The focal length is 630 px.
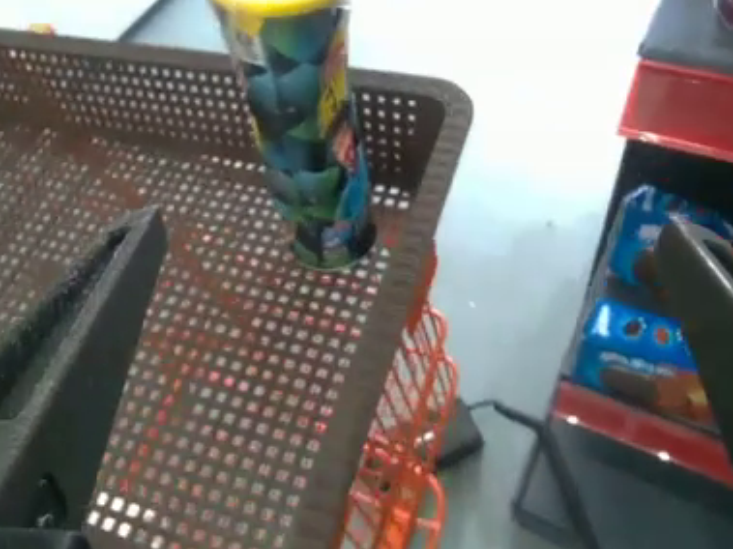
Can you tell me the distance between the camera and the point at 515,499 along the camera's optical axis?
39.60 inches

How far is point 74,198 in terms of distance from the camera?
19.45 inches

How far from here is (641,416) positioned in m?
0.63

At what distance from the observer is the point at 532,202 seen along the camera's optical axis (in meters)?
1.47

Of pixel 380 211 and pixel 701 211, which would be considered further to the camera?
pixel 701 211

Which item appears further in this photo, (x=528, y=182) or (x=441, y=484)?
(x=528, y=182)

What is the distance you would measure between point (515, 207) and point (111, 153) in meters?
1.10

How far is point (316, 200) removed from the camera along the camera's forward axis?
367mm

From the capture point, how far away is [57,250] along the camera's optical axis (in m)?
0.47

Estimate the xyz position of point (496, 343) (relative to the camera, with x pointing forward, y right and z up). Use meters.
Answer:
(1.283, 0.262, -0.138)

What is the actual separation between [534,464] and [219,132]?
776mm

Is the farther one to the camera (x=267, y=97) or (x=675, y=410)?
(x=675, y=410)

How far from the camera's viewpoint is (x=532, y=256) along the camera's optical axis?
54.76 inches

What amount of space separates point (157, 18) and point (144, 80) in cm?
184.4

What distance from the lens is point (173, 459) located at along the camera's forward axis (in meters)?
0.38

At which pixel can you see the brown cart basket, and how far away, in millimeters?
(128, 60), 469 millimeters

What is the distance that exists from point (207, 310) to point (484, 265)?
3.372 ft

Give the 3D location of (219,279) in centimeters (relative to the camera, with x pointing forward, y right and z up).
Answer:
(44.5, -10.3, -0.3)
